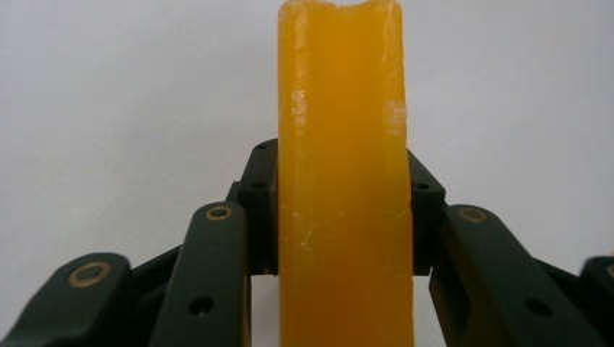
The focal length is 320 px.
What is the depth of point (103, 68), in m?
0.180
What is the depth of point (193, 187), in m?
0.169
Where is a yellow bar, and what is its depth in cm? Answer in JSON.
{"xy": [346, 294], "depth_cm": 7.5}
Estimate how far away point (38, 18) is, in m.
0.183
